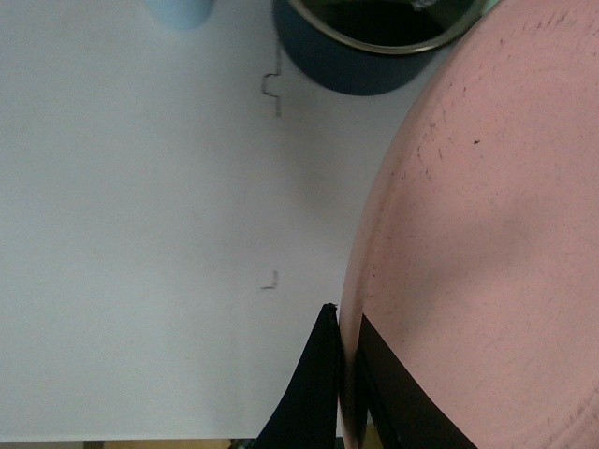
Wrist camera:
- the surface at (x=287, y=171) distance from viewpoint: 334 millimetres
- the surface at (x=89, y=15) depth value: 328 millimetres
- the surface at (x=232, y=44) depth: 338 millimetres
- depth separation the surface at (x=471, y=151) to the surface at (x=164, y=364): 192 millimetres
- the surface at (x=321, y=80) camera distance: 331 millimetres
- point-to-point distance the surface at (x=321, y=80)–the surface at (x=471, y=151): 239 millimetres
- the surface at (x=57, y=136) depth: 320 millimetres
